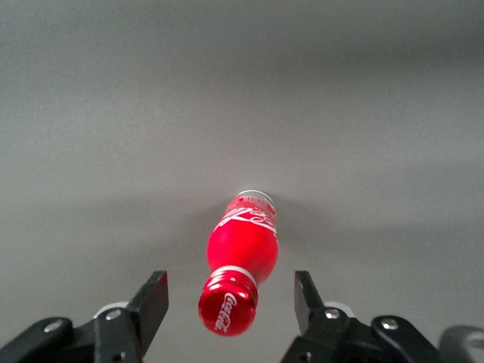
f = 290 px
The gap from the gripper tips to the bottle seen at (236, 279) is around 1.0 centimetres.
